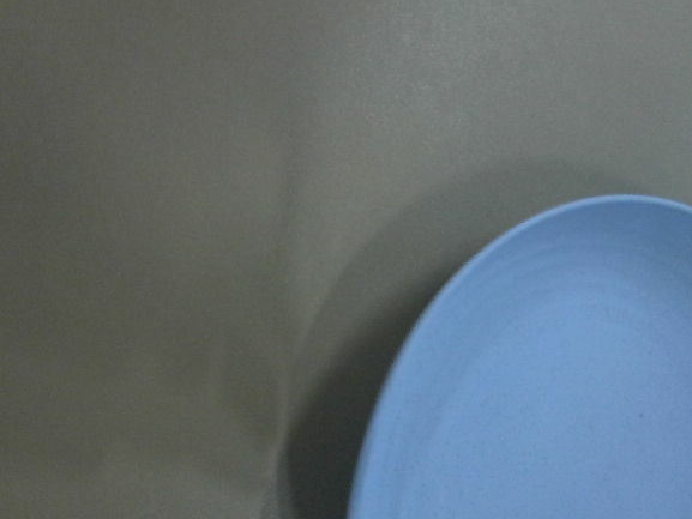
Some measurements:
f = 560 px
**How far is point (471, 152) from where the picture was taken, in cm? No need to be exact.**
21 cm

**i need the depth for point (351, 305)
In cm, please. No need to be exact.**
19 cm

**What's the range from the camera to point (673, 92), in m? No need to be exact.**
0.24 m

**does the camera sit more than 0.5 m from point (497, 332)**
No

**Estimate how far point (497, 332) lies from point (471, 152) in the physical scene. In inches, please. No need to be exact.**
3 in

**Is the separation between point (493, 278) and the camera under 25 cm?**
Yes

